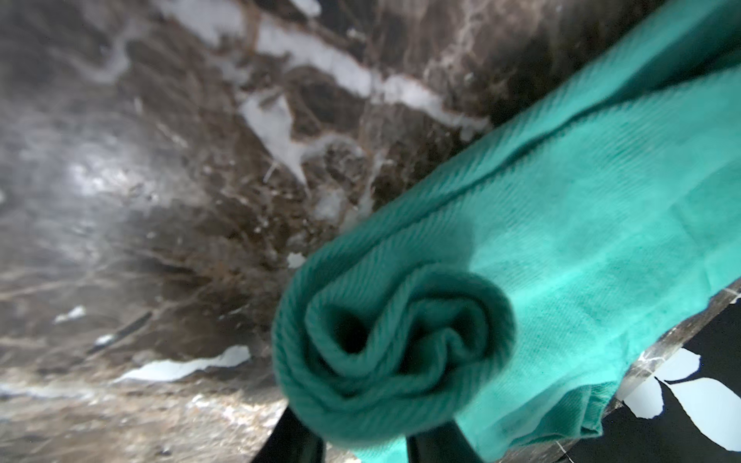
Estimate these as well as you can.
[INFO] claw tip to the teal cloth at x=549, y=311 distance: 3.1in
